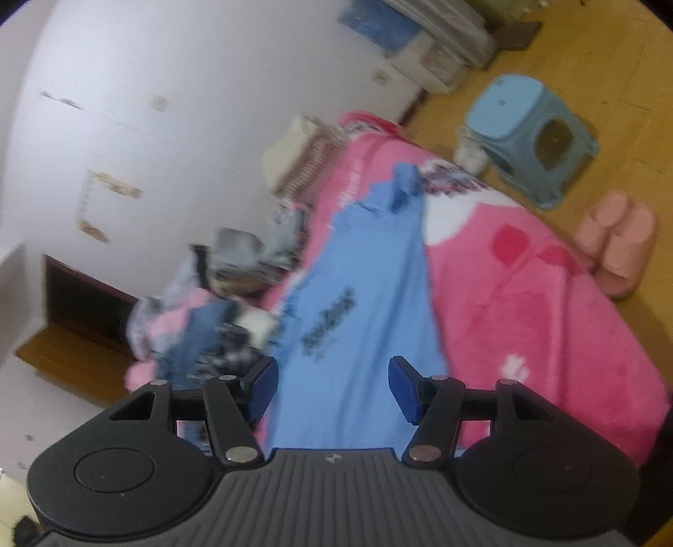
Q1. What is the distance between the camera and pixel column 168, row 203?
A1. About 1673 millimeters

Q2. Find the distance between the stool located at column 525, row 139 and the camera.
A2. About 619 millimeters

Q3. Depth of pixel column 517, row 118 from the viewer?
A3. About 597 millimeters

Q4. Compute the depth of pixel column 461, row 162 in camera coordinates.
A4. About 1073 millimeters

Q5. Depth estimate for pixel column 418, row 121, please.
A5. About 1543 millimeters

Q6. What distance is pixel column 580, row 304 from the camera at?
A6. About 207 millimeters

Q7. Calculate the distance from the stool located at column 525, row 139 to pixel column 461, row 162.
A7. About 467 millimeters

